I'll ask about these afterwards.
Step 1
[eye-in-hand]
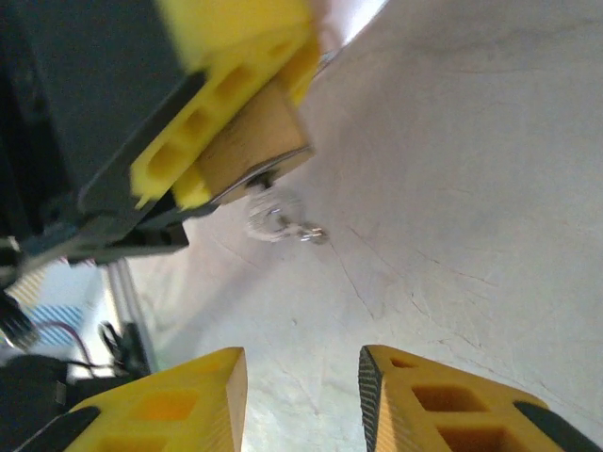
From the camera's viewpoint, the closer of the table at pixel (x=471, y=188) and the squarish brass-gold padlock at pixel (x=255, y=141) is the squarish brass-gold padlock.
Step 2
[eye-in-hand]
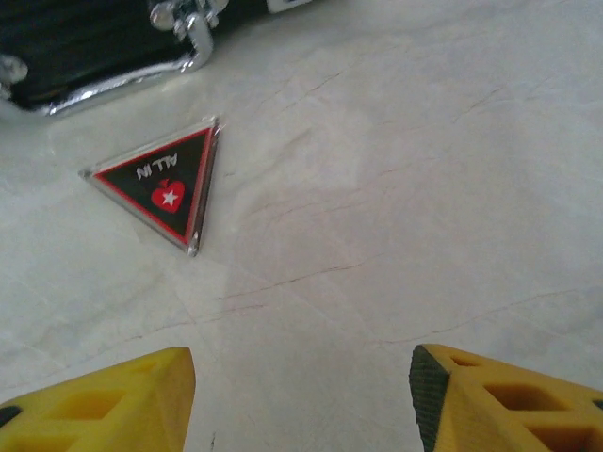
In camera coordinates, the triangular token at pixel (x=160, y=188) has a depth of 17 centimeters.
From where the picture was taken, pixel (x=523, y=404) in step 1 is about 6 centimeters away.
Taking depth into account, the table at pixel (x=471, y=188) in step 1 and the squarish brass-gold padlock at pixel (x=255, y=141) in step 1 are 12 centimeters apart.
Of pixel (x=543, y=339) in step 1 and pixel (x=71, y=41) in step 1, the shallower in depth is pixel (x=71, y=41) in step 1.
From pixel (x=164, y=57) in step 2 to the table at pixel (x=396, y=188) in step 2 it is 13 centimeters.
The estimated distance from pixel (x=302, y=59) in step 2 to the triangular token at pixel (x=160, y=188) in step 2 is 10 centimeters.
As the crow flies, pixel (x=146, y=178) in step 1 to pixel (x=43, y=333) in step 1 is 70 centimeters.
